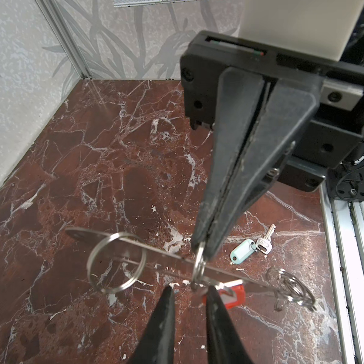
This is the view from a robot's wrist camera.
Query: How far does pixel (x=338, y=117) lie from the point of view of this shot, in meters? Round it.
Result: 0.11 meters
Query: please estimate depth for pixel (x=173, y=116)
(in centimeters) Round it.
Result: 55 centimeters
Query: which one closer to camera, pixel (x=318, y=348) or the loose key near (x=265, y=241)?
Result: pixel (x=318, y=348)
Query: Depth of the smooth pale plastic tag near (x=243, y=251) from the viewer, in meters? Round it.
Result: 0.34 meters
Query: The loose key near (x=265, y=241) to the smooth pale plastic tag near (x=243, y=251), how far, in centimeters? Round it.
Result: 4 centimeters
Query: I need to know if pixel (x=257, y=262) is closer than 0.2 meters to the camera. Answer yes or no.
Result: no
